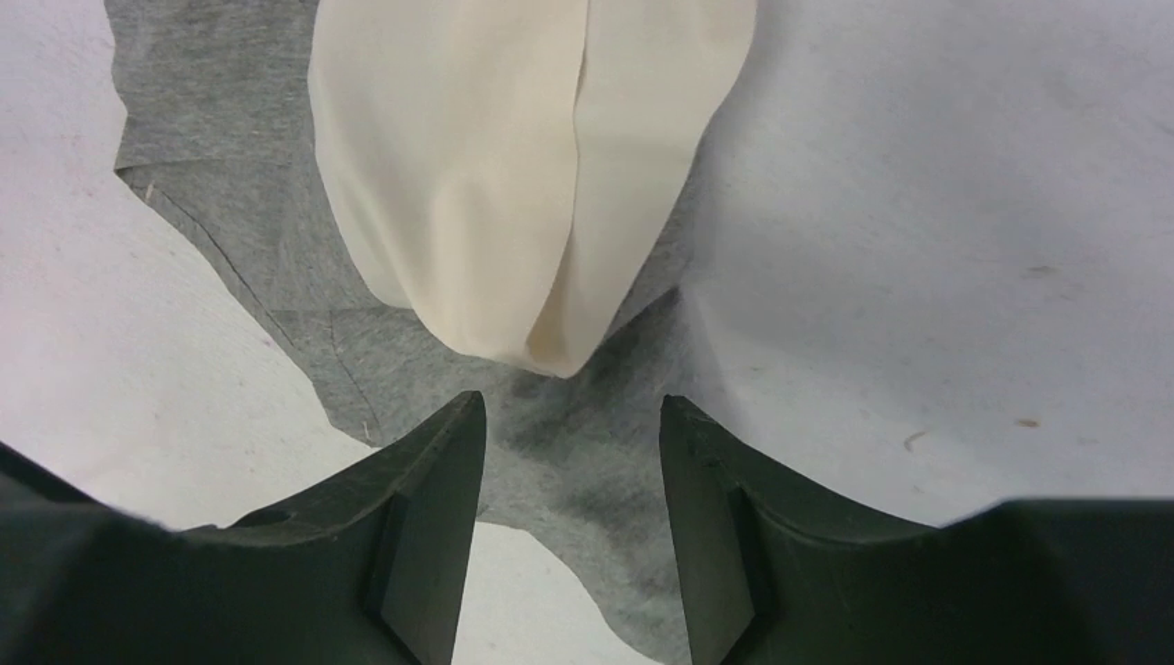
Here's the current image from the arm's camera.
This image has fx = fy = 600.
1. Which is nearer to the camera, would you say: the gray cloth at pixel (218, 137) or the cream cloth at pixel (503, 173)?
the cream cloth
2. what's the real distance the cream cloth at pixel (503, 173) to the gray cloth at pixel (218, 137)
approximately 108 mm
